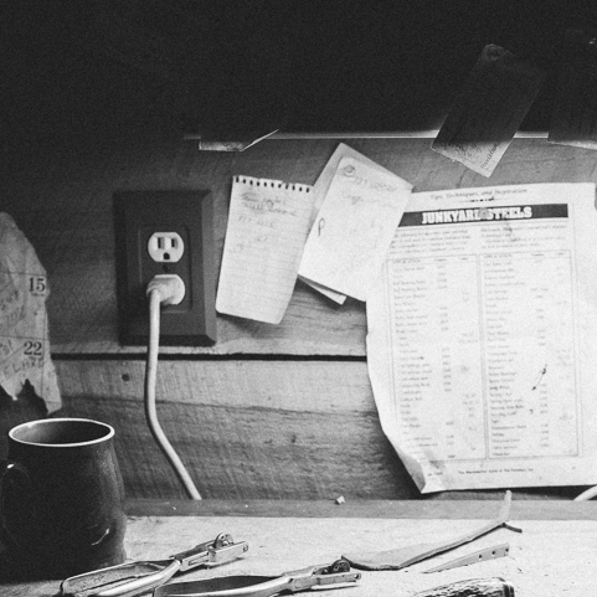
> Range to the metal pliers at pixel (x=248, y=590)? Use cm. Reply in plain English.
Looking through the camera, the metal pliers at pixel (x=248, y=590) are about 99.0 centimetres away.
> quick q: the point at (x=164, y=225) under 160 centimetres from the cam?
yes
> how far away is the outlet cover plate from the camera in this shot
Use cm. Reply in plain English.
The distance between the lens and the outlet cover plate is 118.2 centimetres.
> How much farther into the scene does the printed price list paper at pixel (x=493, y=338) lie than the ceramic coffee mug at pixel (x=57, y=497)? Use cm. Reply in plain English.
Behind the ceramic coffee mug at pixel (x=57, y=497), at a greater camera distance, sits the printed price list paper at pixel (x=493, y=338), by 20.2 centimetres.
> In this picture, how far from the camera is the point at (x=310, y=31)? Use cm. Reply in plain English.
The camera depth at the point at (x=310, y=31) is 111.2 centimetres.
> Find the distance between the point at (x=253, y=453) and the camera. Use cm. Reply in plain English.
The point at (x=253, y=453) appears at a camera distance of 122.6 centimetres.
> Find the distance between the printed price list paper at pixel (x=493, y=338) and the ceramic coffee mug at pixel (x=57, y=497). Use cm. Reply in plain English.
In the real scene, the printed price list paper at pixel (x=493, y=338) and the ceramic coffee mug at pixel (x=57, y=497) are separated by 40.7 centimetres, point to point.
